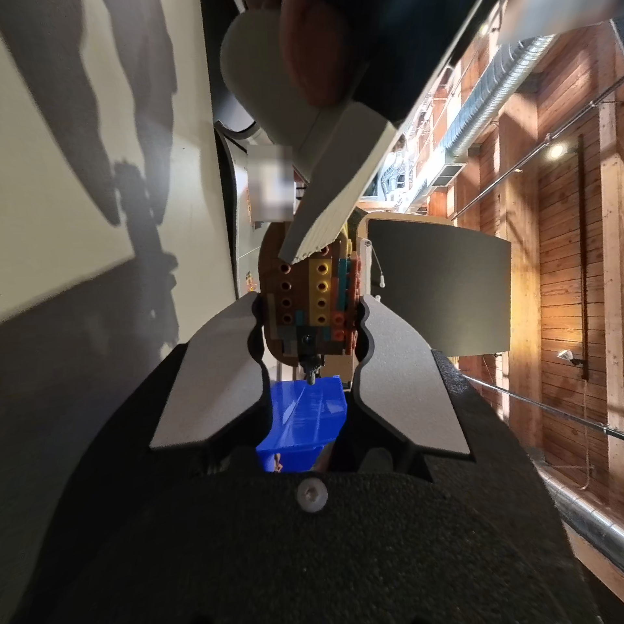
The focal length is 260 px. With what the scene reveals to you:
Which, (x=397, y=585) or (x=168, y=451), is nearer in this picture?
(x=397, y=585)

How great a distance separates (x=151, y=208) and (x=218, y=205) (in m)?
0.080

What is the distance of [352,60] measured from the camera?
0.225 ft

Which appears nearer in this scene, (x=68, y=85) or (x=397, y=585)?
(x=397, y=585)

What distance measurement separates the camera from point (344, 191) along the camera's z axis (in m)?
0.081

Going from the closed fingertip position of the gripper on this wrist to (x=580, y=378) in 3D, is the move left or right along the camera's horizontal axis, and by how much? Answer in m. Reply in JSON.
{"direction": "right", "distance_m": 2.755}

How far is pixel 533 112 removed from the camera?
3.239m

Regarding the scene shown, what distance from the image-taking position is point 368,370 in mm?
83

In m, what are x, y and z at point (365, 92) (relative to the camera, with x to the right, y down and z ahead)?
(0.014, -0.057, 0.068)

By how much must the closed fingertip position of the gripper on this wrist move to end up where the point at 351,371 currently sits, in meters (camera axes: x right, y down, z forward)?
(0.102, 0.162, 0.531)

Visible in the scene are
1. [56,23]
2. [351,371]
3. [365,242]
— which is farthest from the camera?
[351,371]

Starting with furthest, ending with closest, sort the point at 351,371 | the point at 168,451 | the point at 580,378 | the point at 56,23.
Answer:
the point at 580,378
the point at 351,371
the point at 56,23
the point at 168,451

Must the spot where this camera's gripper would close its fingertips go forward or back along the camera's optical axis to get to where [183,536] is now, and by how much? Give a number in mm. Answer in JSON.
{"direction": "back", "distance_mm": 100}

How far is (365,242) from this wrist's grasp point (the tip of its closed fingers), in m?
0.419

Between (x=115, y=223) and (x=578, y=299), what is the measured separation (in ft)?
12.620

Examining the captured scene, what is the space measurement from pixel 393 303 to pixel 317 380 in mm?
244

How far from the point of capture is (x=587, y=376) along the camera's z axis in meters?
2.601

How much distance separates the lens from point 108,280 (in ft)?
0.333

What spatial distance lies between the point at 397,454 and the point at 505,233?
4151 millimetres

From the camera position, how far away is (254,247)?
282 mm

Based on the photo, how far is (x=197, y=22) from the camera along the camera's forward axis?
0.168 metres

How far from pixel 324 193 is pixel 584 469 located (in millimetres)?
4054

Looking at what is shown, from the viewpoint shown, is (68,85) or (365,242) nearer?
(68,85)

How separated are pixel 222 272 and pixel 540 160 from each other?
4.496m

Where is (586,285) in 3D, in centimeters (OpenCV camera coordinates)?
(274.9, -26.2, 261.9)

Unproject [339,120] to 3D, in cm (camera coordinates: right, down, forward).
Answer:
(0.7, -5.2, 7.1)

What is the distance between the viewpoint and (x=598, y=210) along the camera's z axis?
2493 mm
